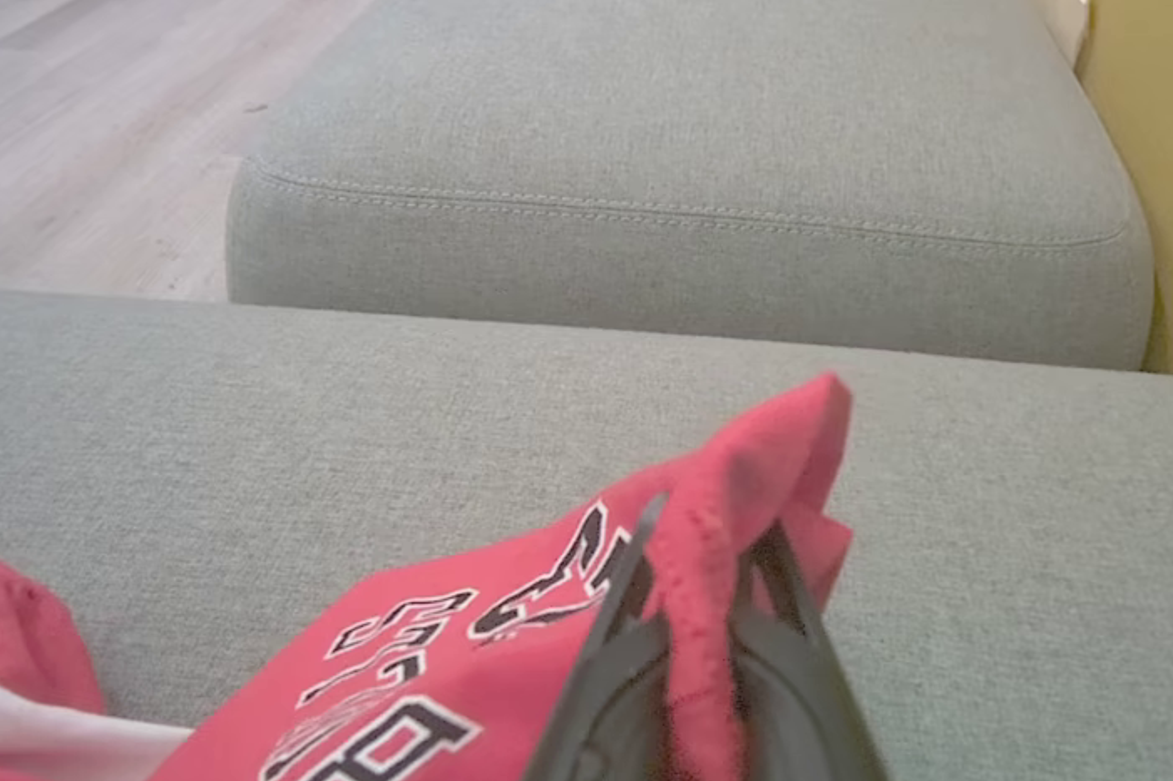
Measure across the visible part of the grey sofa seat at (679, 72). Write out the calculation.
Real span ≈ 49.7 cm
Endpoints: (334, 46), (1086, 103)
Span in the image = √((1086 - 334)² + (103 - 46)²) = 754 px
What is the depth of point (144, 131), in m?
1.174
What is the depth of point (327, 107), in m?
0.478
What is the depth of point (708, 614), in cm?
8.0
